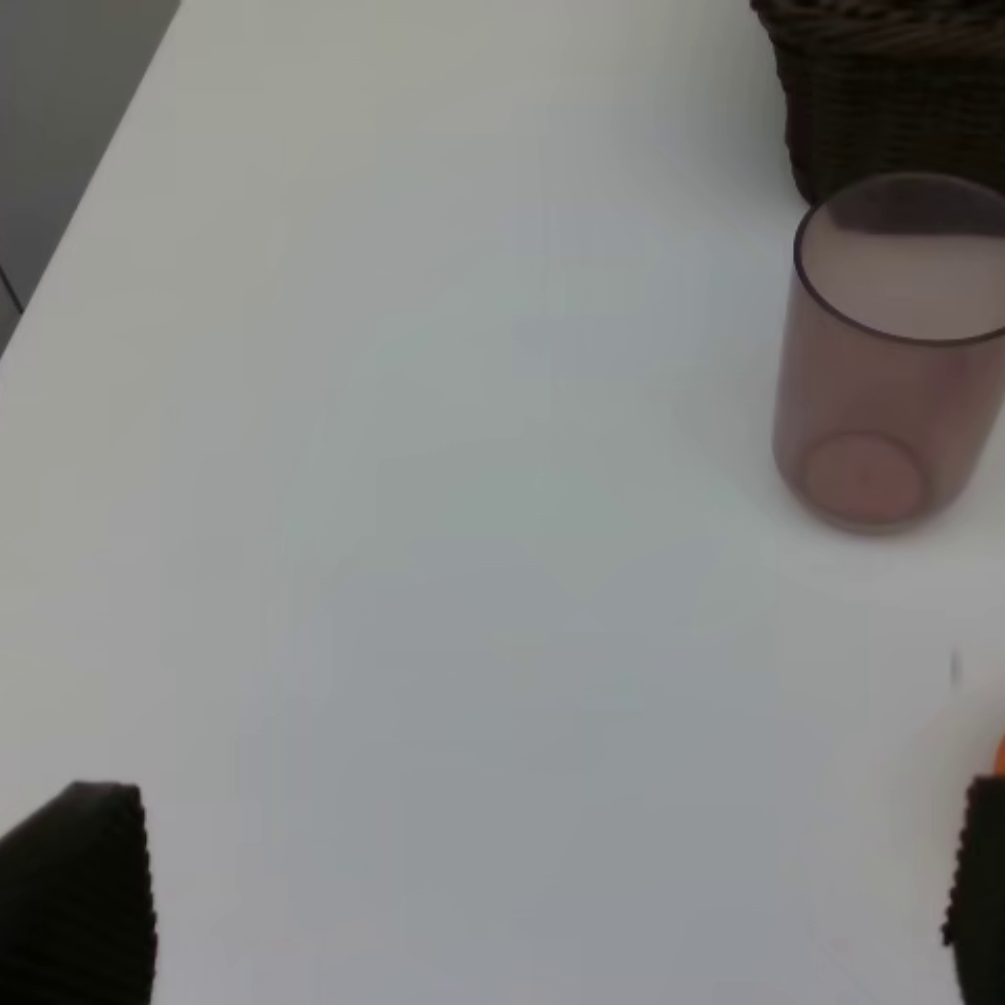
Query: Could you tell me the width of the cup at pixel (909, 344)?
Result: 69 mm
